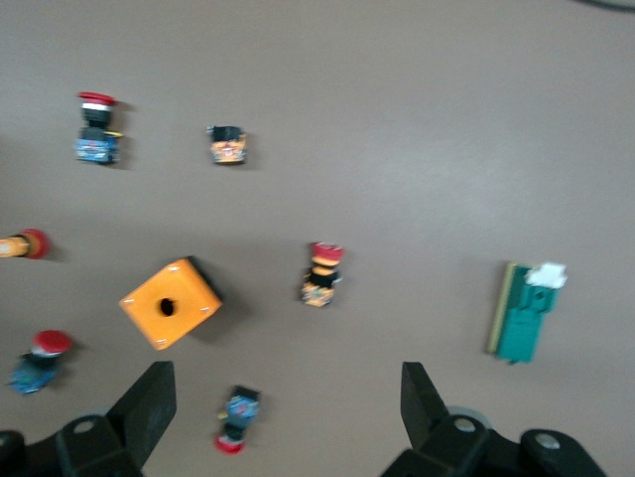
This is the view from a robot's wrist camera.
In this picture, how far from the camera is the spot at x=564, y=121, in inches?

18.3

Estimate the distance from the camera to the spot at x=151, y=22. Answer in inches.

17.7

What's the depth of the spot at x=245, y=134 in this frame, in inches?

18.3

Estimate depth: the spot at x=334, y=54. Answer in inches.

17.9

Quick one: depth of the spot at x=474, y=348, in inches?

19.7

